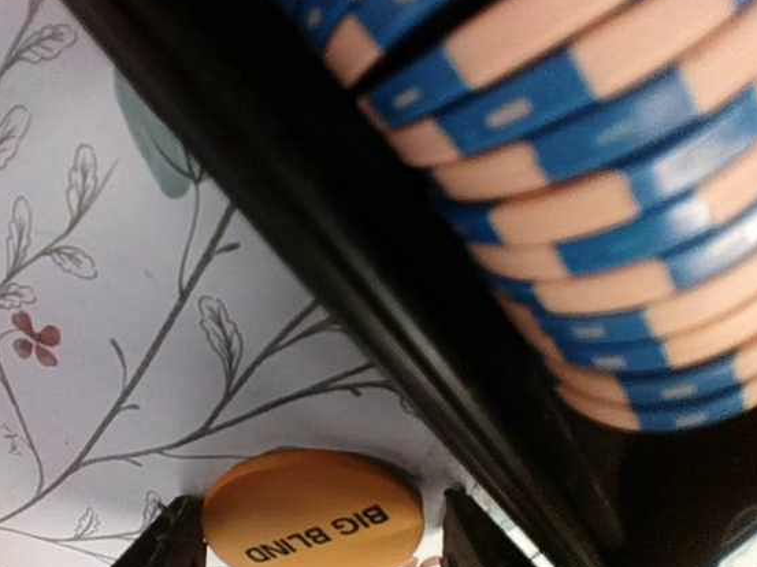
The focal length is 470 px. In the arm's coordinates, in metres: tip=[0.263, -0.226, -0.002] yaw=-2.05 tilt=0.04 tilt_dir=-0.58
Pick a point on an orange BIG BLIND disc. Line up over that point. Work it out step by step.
Orange BIG BLIND disc: at (303, 521)
Spot straight below the gripper: (323, 519)
Offset right in the picture: about -0.004 m
Offset up in the picture: about 0.005 m
Picture right, in the arm's axes = (cos(yaw), sin(yaw)) = (cos(-2.05), sin(-2.05)) = (-0.461, -0.887)
Picture up, in the arm's axes = (-sin(yaw), cos(yaw)) = (0.887, -0.461)
Move = offset right * picture right + offset up * picture up = -0.004 * (-0.461, -0.887) + 0.005 * (0.887, -0.461) = (0.006, 0.001) m
New position = tip + move = (0.263, -0.226) + (0.006, 0.001) = (0.269, -0.225) m
Length of the move = sqrt(0.006^2 + 0.001^2) = 0.006 m
Already lined up (within 0.02 m)? 0.006 < 0.02, so yes
